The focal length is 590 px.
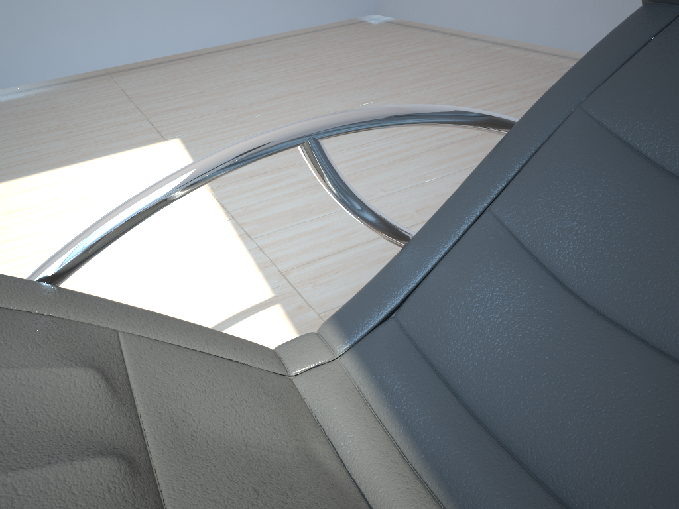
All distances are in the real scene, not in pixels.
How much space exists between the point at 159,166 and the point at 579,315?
223 centimetres

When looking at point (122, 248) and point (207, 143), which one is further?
point (207, 143)

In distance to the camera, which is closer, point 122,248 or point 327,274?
point 327,274

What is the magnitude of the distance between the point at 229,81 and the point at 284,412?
11.2 ft

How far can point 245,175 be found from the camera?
2.40m

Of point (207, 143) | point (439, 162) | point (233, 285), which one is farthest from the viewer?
point (207, 143)

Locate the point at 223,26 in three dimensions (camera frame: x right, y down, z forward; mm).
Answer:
(-916, -1797, 4626)

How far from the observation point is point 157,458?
547 mm

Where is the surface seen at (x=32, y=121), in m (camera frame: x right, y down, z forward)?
(-1.80, -0.78, 3.46)

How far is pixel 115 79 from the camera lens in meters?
4.19

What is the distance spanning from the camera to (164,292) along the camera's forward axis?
5.60ft

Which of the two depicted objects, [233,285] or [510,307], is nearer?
[510,307]

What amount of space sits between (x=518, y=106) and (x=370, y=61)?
138 cm

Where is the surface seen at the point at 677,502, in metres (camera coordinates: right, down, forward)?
(0.30, 0.22, 0.53)

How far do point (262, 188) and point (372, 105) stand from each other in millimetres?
1041

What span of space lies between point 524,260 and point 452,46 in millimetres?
3562

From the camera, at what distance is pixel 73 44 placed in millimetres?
4203

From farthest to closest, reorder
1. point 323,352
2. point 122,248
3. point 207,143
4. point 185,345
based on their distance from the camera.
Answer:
point 207,143 → point 122,248 → point 323,352 → point 185,345

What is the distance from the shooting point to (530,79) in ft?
10.3

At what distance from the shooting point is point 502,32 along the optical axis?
12.6 ft

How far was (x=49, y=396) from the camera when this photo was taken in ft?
1.71

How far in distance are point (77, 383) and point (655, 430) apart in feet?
1.84

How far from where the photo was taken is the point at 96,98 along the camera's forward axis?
3.78 meters
